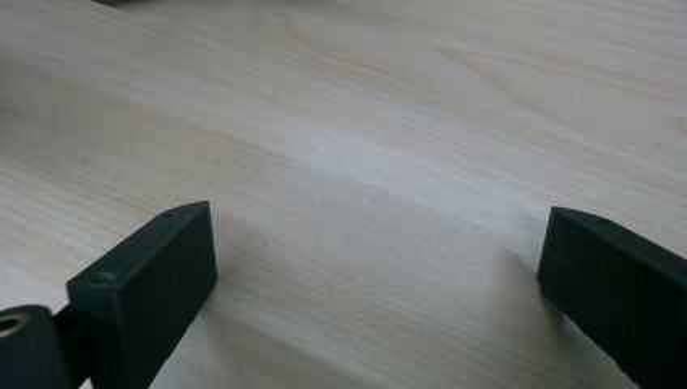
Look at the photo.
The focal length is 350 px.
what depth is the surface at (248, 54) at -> Around 4.8 inches.
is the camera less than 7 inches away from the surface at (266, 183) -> Yes.
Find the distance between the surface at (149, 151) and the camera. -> Around 4.0 inches.
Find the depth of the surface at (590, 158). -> Around 4.0 inches.
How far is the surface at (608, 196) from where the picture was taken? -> Around 3.7 inches.
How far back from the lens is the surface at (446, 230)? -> Around 3.6 inches.
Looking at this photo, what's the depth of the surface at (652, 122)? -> Around 4.2 inches.
